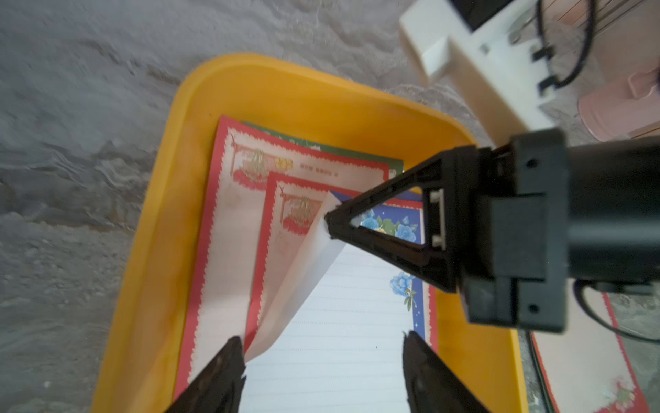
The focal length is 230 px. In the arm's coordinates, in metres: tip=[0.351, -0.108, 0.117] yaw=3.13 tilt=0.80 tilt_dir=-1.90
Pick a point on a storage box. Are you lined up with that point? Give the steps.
Storage box: pixel (285, 71)
Going straight down, the gripper lands at: (288, 315)
Gap right in the image ≈ -0.018 m
Gap up in the image ≈ 0.156 m
Image right, in the arm's axes = (cos(yaw), sin(yaw)) = (cos(3.13), sin(3.13)) = (-1.000, 0.012)
Image up, in the arm's axes = (-sin(yaw), cos(yaw)) = (-0.012, -1.000)
Move = gap right × image right + gap up × image up = -0.018 × (-1.000, 0.012) + 0.156 × (-0.012, -1.000) = (0.016, -0.156) m
Target = tip + move = (0.351, -0.108) + (0.016, -0.156) = (0.367, -0.264) m
Distance to move = √(0.016² + (-0.156)²) = 0.157 m
Lined up (within 0.02 m)? 0.157 ≥ 0.02, so no
